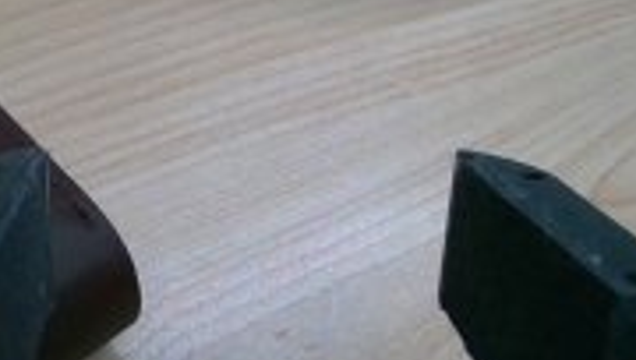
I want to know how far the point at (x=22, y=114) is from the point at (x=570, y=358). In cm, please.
13.7 cm
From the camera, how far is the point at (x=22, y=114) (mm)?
175 mm
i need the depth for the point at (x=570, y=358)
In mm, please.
83 mm
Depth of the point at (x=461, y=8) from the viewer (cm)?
24.1 cm
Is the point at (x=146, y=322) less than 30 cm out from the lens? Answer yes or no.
Yes
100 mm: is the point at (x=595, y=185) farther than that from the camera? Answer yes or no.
Yes
